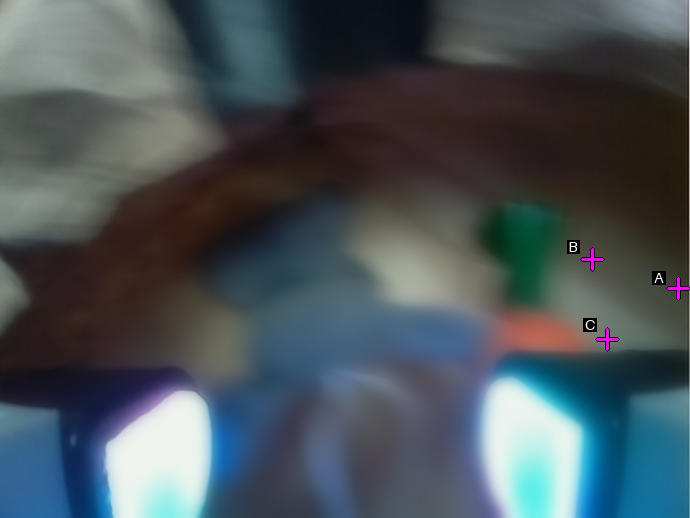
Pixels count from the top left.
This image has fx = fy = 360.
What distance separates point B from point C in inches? 1.1
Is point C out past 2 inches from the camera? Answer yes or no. yes
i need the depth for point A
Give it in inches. 4.2
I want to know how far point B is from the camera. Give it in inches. 4.6
